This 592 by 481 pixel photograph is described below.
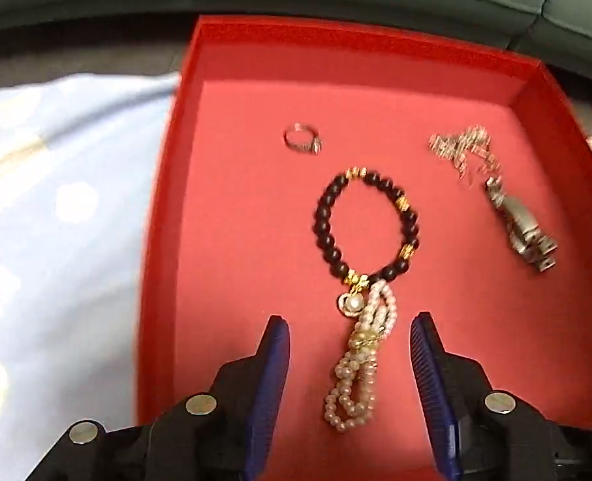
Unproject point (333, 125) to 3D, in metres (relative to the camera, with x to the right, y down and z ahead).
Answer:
(0.022, -0.070, 0.241)

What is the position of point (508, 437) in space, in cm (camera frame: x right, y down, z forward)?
(3.9, 3.8, 6.3)

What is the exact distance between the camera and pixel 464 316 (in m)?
0.186

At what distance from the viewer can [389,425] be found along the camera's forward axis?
157 millimetres

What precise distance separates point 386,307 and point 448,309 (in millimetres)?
33

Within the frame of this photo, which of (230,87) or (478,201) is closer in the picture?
(478,201)

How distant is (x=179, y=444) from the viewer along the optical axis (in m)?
0.069

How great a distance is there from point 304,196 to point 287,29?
0.338 ft

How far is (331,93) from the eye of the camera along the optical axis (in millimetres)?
255

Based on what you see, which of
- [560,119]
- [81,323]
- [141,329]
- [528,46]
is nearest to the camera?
[141,329]

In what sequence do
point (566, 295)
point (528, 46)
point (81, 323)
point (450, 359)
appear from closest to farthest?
point (450, 359) → point (81, 323) → point (566, 295) → point (528, 46)

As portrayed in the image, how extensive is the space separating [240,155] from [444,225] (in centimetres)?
12.0

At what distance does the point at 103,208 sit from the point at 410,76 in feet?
0.689

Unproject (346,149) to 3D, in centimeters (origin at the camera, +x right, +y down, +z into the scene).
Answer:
(2.9, -5.3, 23.2)

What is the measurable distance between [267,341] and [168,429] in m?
0.041

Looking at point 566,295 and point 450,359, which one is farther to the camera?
point 566,295

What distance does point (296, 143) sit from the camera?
0.231 m

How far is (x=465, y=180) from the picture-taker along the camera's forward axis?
231 mm

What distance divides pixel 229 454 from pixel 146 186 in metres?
0.168

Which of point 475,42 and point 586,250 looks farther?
point 475,42

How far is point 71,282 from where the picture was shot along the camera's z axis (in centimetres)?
17.6

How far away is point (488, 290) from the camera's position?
0.195 metres

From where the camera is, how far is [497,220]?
21.8cm
